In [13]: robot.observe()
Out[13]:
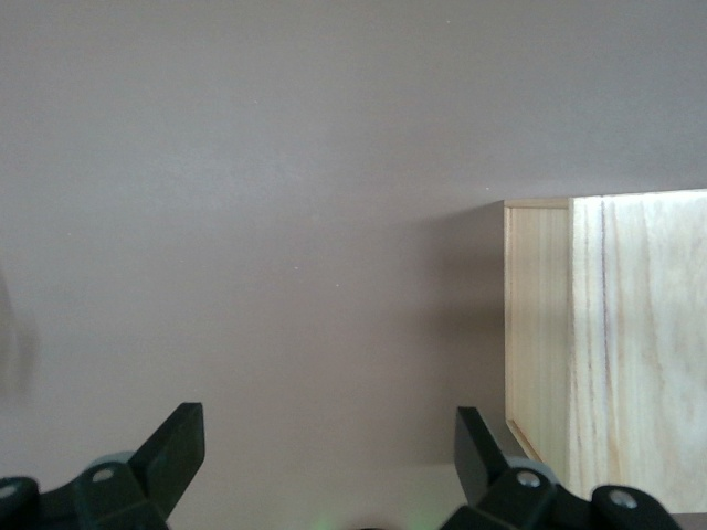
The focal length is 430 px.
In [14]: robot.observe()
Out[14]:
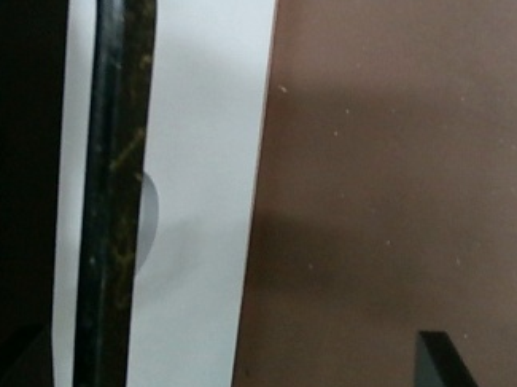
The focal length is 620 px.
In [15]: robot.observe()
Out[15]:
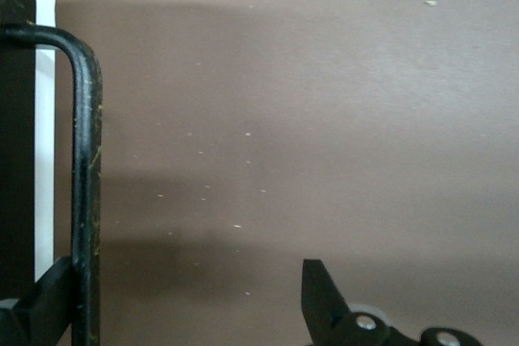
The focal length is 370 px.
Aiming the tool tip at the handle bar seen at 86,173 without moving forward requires 35mm left and 53mm up.
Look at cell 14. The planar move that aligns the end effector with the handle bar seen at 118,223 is 21mm left and 47mm up.
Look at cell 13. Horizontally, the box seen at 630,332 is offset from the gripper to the right.
